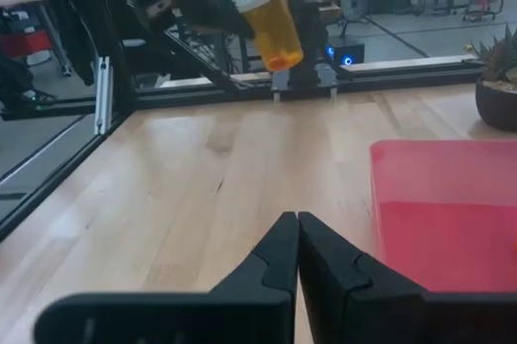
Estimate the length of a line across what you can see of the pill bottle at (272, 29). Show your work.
True span ~ 3.7 cm
Edges: (255, 38), (292, 20)
Apparent span = sqrt((292 - 255)**2 + (38 - 20)**2) = 41 px
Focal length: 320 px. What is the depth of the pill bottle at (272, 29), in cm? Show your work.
Depth = focal length * true span / apparent span = 320 * 3.7 / 41 = 28.9 cm
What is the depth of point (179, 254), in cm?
29.7
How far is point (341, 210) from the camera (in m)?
0.326
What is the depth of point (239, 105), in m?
0.589
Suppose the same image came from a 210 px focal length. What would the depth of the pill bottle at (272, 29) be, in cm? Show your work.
Depth = focal length * true span / apparent span = 210 * 3.7 / 41 = 19.0 cm
